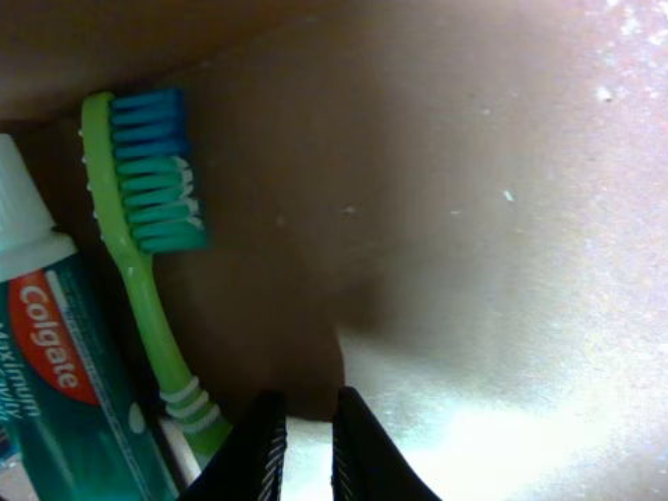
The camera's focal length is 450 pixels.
From where the picture was taken, the surface at (x=334, y=432) is about 0.09 m away.
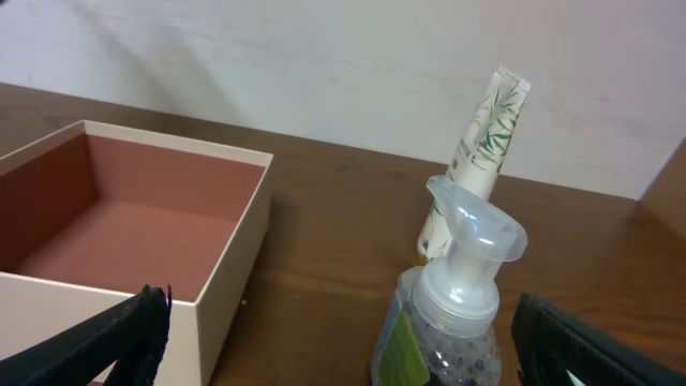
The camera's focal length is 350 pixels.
From where the picture was taken, the surface at (x=312, y=280) is about 0.33 m away.
